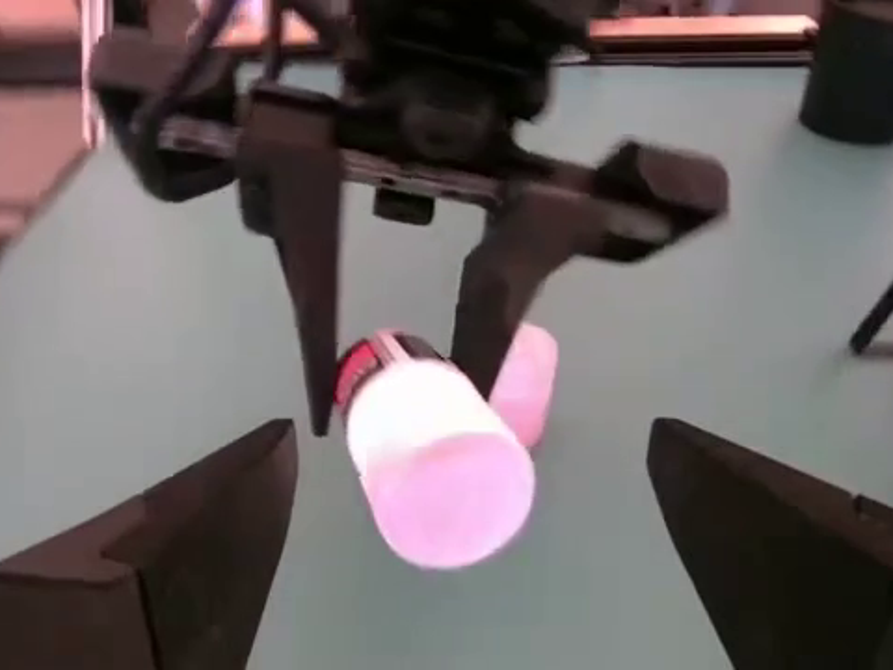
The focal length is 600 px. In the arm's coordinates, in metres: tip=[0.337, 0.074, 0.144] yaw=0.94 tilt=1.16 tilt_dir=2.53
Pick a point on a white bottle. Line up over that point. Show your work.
White bottle: at (441, 462)
Going straight down, the gripper lands at: (471, 439)
Offset right in the image ≈ -0.005 m
Offset up in the image ≈ -0.003 m
Image right, in the arm's axes = (cos(yaw), sin(yaw)) = (cos(0.94), sin(0.94)) = (0.590, 0.808)
Image up, in the arm's axes = (-sin(yaw), cos(yaw)) = (-0.808, 0.590)
Move = offset right × image right + offset up × image up = -0.005 × (0.590, 0.808) + (-0.003) × (-0.808, 0.590) = (-0.001, -0.006) m
Goal = tip + move = (0.337, 0.074) + (-0.001, -0.006) = (0.336, 0.068) m
Distance to move = √((-0.001)² + (-0.006)²) = 0.006 m
Lined up to begin with (within 0.02 m)? 0.006 < 0.02, so yes
